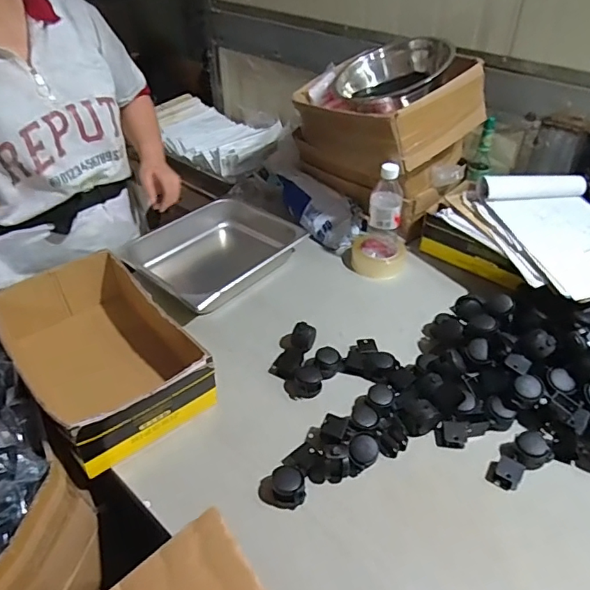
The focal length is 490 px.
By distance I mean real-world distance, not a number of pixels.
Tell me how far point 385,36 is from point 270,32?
1.303 feet

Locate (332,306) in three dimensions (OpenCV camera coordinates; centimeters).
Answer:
(7.2, 2.1, 95.0)

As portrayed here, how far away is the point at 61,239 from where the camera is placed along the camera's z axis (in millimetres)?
942

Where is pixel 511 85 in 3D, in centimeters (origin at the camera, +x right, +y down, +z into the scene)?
(45.1, -43.5, 101.5)

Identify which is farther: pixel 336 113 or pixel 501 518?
pixel 336 113

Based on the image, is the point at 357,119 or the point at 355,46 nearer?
the point at 357,119

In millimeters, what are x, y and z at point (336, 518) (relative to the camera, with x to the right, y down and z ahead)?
(54, 286, 642)

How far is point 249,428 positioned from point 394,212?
1.612ft

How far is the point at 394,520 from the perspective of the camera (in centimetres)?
64.6

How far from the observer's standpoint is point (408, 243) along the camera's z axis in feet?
3.615

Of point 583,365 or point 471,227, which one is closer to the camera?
point 583,365

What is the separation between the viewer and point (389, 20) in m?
1.171

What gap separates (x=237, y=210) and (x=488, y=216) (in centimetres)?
54.4

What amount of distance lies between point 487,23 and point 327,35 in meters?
0.433

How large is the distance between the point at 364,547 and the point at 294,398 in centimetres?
23.9

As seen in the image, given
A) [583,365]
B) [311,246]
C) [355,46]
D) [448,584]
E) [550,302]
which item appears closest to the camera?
[448,584]

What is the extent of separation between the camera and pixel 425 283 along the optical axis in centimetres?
101.8

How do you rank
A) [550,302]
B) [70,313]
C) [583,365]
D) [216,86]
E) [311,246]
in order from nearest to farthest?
[583,365] → [550,302] → [70,313] → [311,246] → [216,86]

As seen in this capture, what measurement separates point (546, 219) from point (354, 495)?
63.6cm

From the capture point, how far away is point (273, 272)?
1000 mm

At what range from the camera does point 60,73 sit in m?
0.875

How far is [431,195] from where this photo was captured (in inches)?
41.38

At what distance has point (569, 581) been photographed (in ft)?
1.927
